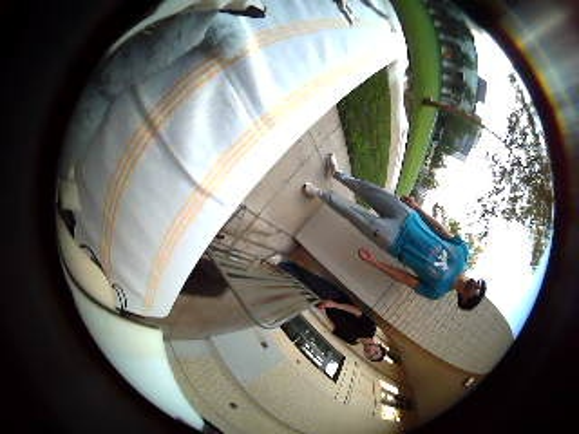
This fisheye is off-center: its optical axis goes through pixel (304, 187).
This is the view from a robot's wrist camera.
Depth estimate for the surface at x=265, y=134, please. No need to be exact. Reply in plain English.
The range from the camera to the surface at x=265, y=134 is 11 centimeters.
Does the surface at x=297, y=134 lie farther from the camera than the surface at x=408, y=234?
Nope.
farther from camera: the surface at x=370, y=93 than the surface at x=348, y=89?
Yep.
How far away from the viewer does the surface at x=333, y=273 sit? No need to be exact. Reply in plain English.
The camera's distance to the surface at x=333, y=273 comes out to 129 centimeters.
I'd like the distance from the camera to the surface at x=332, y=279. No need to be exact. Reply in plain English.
Measured from the camera, the surface at x=332, y=279 is 145 centimeters away.
